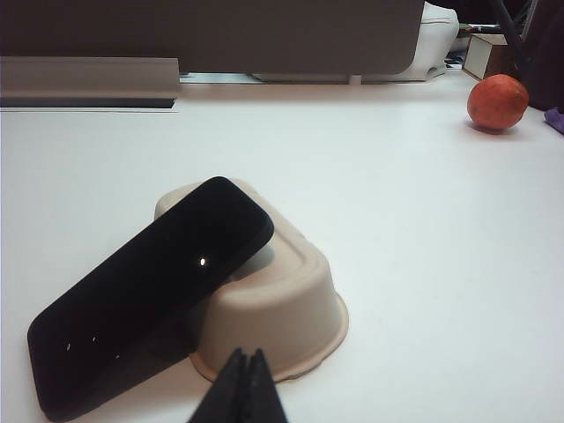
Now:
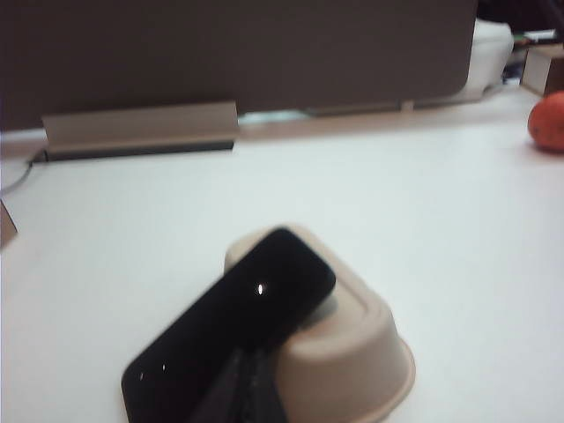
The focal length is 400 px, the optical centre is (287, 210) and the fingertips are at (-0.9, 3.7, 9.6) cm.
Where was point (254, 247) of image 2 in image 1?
[186, 195]
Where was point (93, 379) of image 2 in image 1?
out of view
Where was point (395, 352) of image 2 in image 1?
[329, 303]
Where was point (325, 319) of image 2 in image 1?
[260, 268]
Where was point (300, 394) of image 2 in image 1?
[229, 342]
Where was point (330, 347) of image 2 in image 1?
[263, 295]
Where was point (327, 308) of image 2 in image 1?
[263, 259]
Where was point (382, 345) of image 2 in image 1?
[317, 295]
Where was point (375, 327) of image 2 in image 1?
[312, 277]
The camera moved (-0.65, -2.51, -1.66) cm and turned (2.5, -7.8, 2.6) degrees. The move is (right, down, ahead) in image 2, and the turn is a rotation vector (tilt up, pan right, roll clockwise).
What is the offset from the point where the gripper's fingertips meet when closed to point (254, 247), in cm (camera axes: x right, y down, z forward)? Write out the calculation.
Match in image 1: (186, 195)
Lens distortion: small
With the camera's turn undone = (186, 195) rotated by (-2.5, 7.8, -2.6) degrees = (242, 216)
Parallax in y = 216 - 247 = -31 px
Pixels from centre = 216 - 210 = 6 px
Depth = (focal length · move down - pixels from centre · move ahead) / parallax = (400 · (-2.51) - 6 · (-1.66)) / (-31) = (-1004 - (-9.96)) / (-31) = -994.04 / (-31) = 32.1 cm
Right of the camera = (x - centre x) · depth / focal length = (254 - 287) · 32.1 / 400 = -2.6 cm
Down from the camera = (y - centre y) · depth / focal length = (247 - 210) · 32.1 / 400 = 3.0 cm
Offset = (right, down, depth) - fingertips = (-2.6, 3.0, 32.1) - (-0.9, 3.7, 9.6) = (-1.7, -0.7, 22.5) cm
Between the fingers? no
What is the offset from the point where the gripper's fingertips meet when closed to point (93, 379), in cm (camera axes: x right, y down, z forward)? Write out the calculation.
Match in image 1: out of view, so can't triangulate
Depth by eye ≈ 30.7 cm
Right of the camera ≈ -14.7 cm
Down from the camera ≈ 12.9 cm
Offset = (right, down, depth) - fingertips = (-14.7, 12.9, 30.7) - (-0.9, 3.7, 9.6) = (-13.8, 9.2, 21.1) cm
Between the fingers? no
